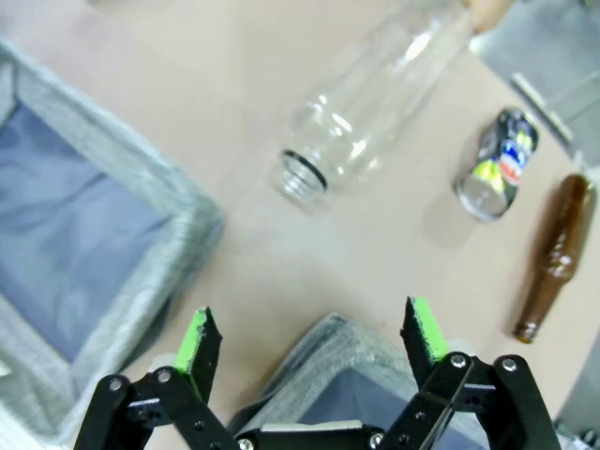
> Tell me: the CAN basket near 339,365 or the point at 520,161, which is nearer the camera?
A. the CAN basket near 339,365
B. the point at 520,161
A
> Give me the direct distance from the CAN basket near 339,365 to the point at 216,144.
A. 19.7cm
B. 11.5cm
A
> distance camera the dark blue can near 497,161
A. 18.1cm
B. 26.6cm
B
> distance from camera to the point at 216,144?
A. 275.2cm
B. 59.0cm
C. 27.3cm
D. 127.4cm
C
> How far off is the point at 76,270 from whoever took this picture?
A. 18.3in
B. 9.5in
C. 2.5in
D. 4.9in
B
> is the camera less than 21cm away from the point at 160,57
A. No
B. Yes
A
